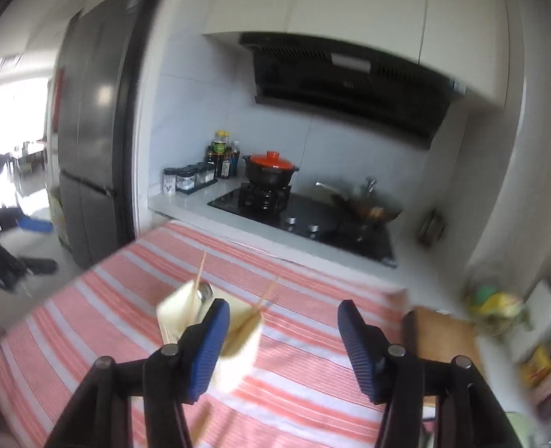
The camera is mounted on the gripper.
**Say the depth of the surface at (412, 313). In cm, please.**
52.8 cm

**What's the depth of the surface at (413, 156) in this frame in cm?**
100.2 cm

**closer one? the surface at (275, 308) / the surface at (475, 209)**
the surface at (275, 308)

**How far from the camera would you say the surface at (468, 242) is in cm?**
66.4 cm

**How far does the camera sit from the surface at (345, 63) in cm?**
75.5 cm

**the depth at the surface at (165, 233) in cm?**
75.9 cm

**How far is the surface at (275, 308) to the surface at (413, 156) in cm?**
97.4 cm

